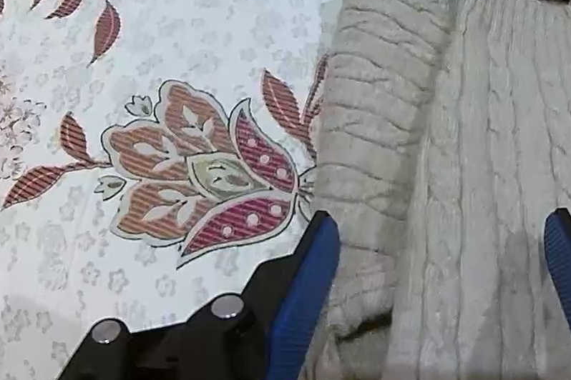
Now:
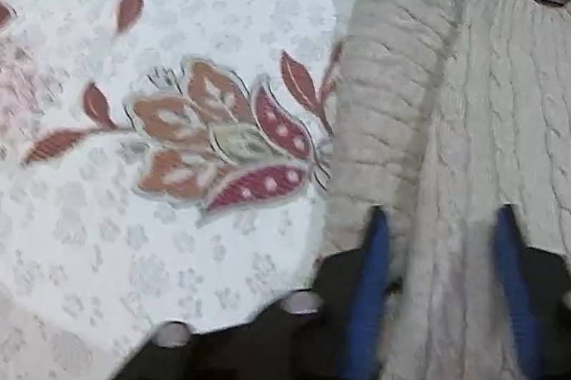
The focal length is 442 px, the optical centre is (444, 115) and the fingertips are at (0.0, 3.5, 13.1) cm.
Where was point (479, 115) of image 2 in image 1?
[474, 136]
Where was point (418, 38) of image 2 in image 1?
[407, 49]
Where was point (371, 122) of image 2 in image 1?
[354, 151]
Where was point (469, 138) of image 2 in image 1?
[463, 164]
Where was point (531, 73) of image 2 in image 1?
[532, 81]
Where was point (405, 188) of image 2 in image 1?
[391, 226]
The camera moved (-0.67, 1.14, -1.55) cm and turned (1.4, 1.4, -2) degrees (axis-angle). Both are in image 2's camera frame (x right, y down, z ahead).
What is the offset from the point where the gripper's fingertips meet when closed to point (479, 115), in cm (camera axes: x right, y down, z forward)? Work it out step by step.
Same point in image 1: (474, 136)
Lens distortion: small
With the camera's turn undone = (474, 136) rotated by (-1.4, -1.4, 2) degrees = (462, 148)
Shift in y = 148 − 115 = 33 px
Pixels from centre = 148 − 115 = 33 px
Depth = (focal length × move down − pixels from centre × move ahead) / shift = (442 × 1.14 − 33 × (-1.55)) / 33 = (503.88 − (-51.15)) / 33 = 555.03 / 33 = 16.8 cm
Right of the camera = (x − centre x) × depth / focal length = (479 − 444) × 16.8 / 442 = 1.3 cm
Down from the camera = (y − centre y) × depth / focal length = (115 − 115) × 16.8 / 442 = 0.0 cm
Offset = (right, down, depth) − fingertips = (1.3, 0.0, 16.8) − (0.0, 3.5, 13.1) = (1.3, -3.5, 3.7) cm
Would the fingertips close on that exact spot? no
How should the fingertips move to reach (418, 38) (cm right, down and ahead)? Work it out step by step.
Same point in image 1: (407, 49)
Lens distortion: small
With the camera's turn undone = (407, 49) rotated by (-1.4, -1.4, 2) degrees = (398, 58)
Shift in x = 398 − 418 = -20 px
Pixels from centre = 398 − 444 = -46 px
Depth = (focal length × move right − pixels from centre × move ahead) / shift = (442 × (-0.67) − (-46) × (-1.55)) / (-20) = (-296.14 − 71.3) / (-20) = -367.44 / (-20) = 18.4 cm
Right of the camera = (x − centre x) × depth / focal length = (418 − 444) × 18.4 / 442 = -1.1 cm
Down from the camera = (y − centre y) × depth / focal length = (38 − 115) × 18.4 / 442 = -3.2 cm
Offset = (right, down, depth) − fingertips = (-1.1, -3.2, 18.4) − (0.0, 3.5, 13.1) = (-1.1, -6.7, 5.3) cm
Would the fingertips close on that exact spot? no
